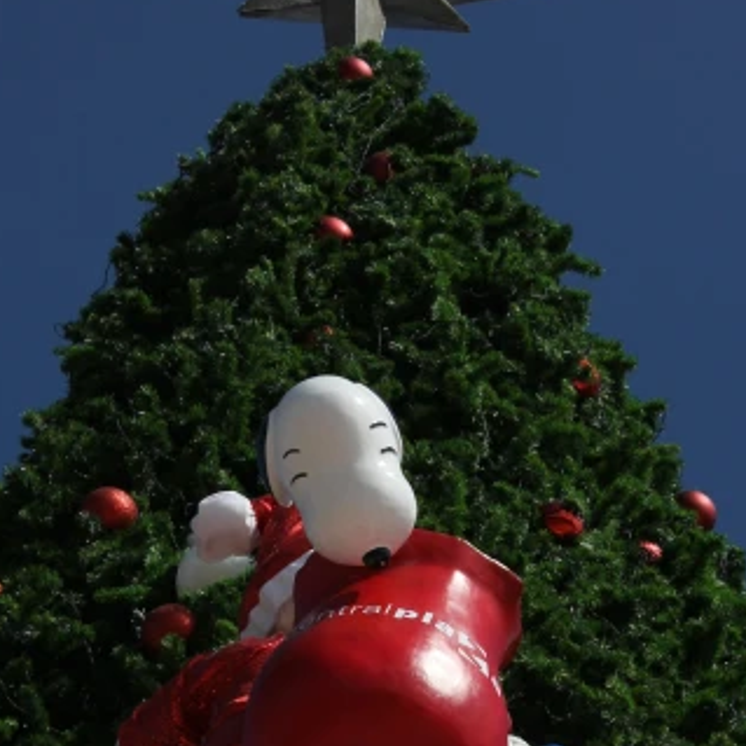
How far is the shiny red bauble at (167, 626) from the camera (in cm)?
538.7
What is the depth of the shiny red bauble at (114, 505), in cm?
600.0
